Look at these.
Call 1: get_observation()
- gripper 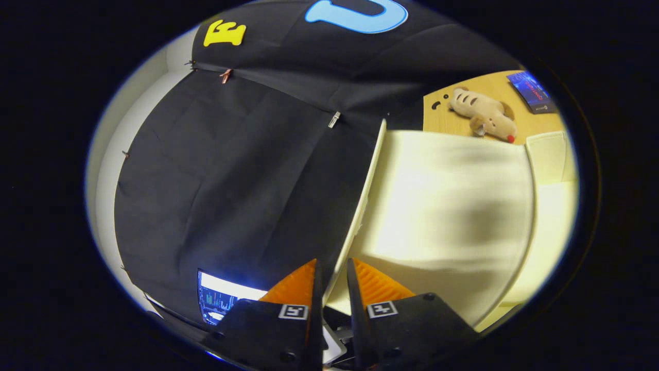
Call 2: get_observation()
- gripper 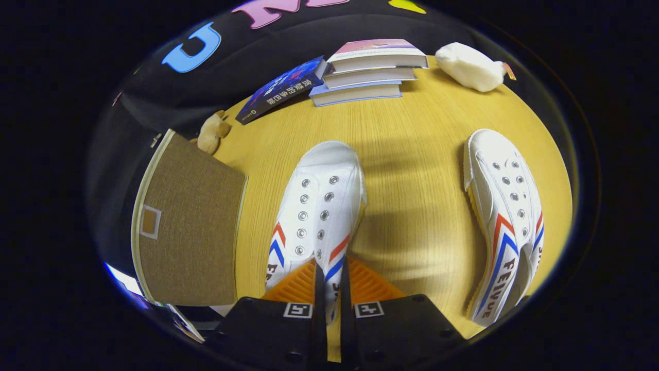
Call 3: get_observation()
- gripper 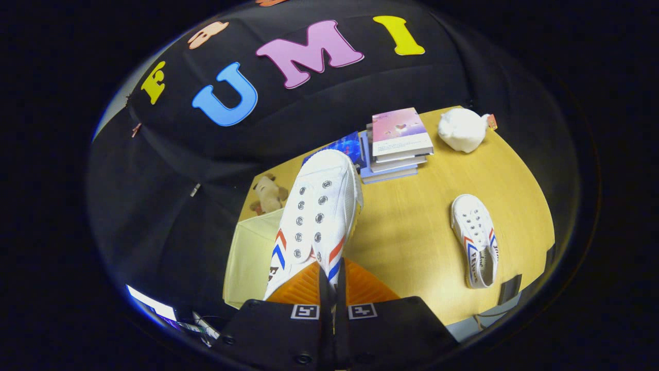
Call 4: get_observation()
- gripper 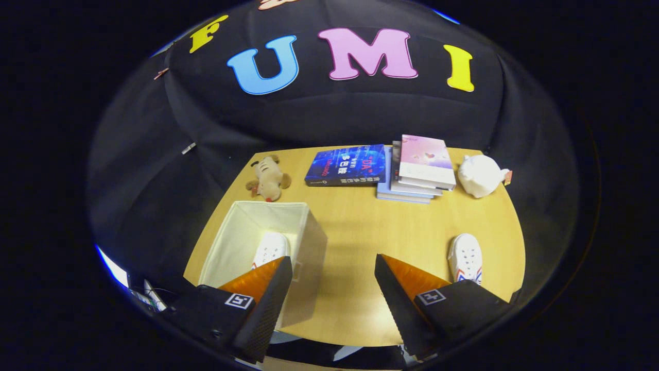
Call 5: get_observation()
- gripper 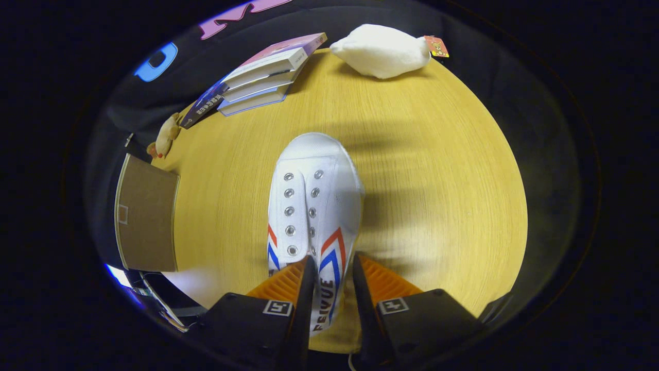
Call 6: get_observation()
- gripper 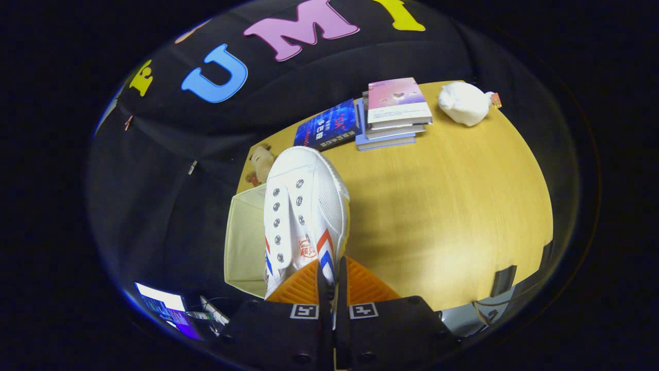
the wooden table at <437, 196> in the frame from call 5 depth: 16.1 centimetres
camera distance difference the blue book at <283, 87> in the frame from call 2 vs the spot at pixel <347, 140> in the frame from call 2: 4.4 centimetres
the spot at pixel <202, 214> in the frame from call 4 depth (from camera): 82.7 centimetres
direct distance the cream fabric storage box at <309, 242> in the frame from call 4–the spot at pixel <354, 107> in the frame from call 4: 63.9 centimetres
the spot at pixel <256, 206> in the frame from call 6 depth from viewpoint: 47.7 centimetres
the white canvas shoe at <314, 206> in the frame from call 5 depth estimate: 13.4 centimetres
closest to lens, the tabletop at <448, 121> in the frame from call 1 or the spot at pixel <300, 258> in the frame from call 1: the tabletop at <448, 121> in the frame from call 1
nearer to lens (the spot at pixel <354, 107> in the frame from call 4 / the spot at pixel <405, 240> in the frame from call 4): the spot at pixel <405, 240> in the frame from call 4
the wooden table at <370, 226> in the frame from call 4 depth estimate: 43.6 centimetres
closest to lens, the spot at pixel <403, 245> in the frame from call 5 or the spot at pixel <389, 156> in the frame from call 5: the spot at pixel <403, 245> in the frame from call 5
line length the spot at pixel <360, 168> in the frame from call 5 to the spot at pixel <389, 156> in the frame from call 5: 3.8 centimetres
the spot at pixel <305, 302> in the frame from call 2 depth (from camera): 7.7 centimetres
